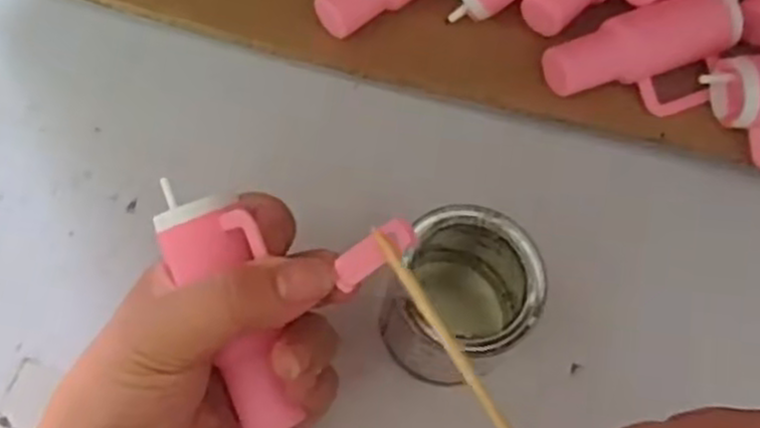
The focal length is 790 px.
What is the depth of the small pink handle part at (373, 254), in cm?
23.4
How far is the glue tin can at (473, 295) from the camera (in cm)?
29.3
